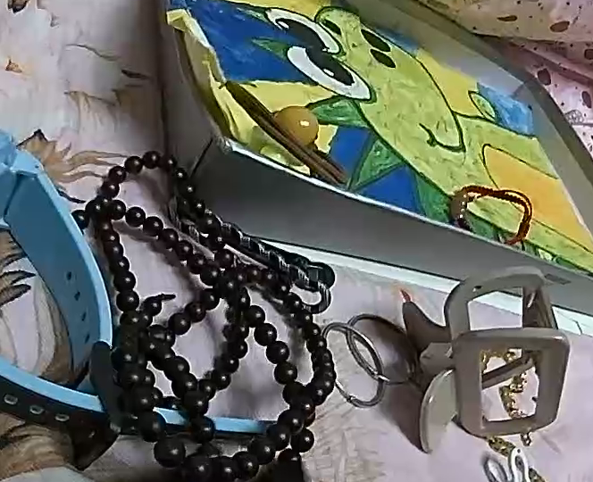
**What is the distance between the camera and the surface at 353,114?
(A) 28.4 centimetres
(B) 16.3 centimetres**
A

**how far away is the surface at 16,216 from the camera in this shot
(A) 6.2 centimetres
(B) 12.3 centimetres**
B

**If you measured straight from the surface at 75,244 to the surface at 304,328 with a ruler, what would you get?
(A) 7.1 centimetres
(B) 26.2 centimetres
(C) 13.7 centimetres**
A

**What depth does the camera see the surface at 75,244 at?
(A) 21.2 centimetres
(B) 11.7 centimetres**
B

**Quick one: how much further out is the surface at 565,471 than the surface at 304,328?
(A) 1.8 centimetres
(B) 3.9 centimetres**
B

